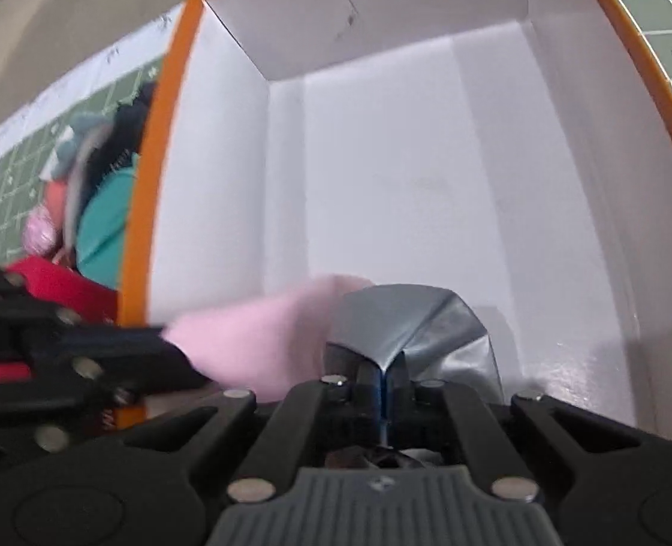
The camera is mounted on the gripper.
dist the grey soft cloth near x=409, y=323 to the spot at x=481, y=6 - 246 mm
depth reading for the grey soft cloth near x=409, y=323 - 127 mm
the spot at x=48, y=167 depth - 425 mm
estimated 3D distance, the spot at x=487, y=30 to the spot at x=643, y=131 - 181 mm
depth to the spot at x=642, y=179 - 147 mm
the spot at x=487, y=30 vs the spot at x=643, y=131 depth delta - 137 mm
